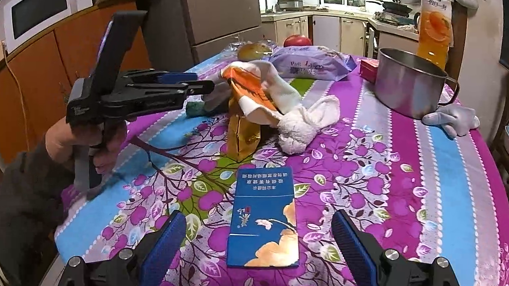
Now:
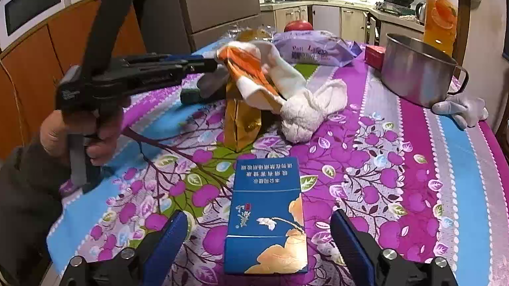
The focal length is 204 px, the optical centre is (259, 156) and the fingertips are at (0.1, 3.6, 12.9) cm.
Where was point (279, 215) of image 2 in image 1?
[275, 217]
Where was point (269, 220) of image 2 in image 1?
[266, 221]
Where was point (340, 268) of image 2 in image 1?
[328, 263]
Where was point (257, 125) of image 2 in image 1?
[257, 138]
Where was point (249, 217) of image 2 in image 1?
[248, 218]
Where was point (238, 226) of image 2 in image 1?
[239, 226]
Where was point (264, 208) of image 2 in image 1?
[262, 211]
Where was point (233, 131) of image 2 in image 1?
[235, 143]
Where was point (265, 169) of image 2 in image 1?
[263, 178]
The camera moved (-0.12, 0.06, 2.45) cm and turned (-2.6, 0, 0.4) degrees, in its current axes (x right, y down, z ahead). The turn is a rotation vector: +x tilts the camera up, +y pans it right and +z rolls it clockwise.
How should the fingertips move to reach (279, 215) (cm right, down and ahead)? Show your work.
Match in image 1: (275, 217)
Lens distortion: small
Without the rotation = (275, 217) rotated by (2.6, 0, -0.4) degrees = (275, 207)
Disparity in y = 207 − 215 = -8 px, too small to triangulate
Estimated depth ≈ 14.1 cm
Right of the camera = (x − centre x) × depth / focal length = (279 − 259) × 14.1 / 204 = 1.4 cm
Down from the camera = (y − centre y) × depth / focal length = (215 − 156) × 14.1 / 204 = 4.1 cm
From the fingertips = (right, down, depth) − fingertips = (1.4, 4.1, 14.1) − (0.1, 3.6, 12.9) = (1.3, 0.5, 1.2) cm
Between the fingers? maybe
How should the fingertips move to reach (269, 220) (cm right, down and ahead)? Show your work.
Match in image 1: (266, 221)
Lens distortion: small
Without the rotation = (266, 221) rotated by (2.6, 0, -0.4) degrees = (266, 211)
Disparity in y = 211 − 220 = -9 px, too small to triangulate
Estimated depth ≈ 13.9 cm
Right of the camera = (x − centre x) × depth / focal length = (269 − 259) × 13.9 / 204 = 0.7 cm
Down from the camera = (y − centre y) × depth / focal length = (220 − 156) × 13.9 / 204 = 4.4 cm
From the fingertips = (right, down, depth) − fingertips = (0.7, 4.4, 13.9) − (0.1, 3.6, 12.9) = (0.6, 0.8, 1.0) cm
Between the fingers? maybe
